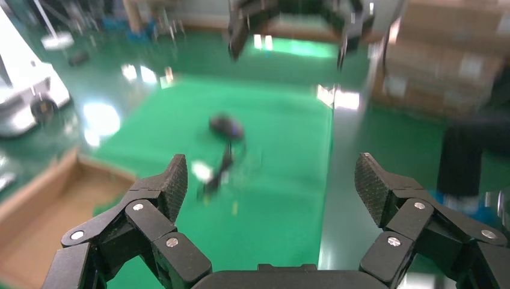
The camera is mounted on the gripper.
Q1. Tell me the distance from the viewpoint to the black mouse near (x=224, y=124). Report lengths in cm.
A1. Estimated at 65.1 cm.

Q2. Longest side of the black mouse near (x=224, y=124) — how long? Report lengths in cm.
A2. About 9.4 cm, I think.

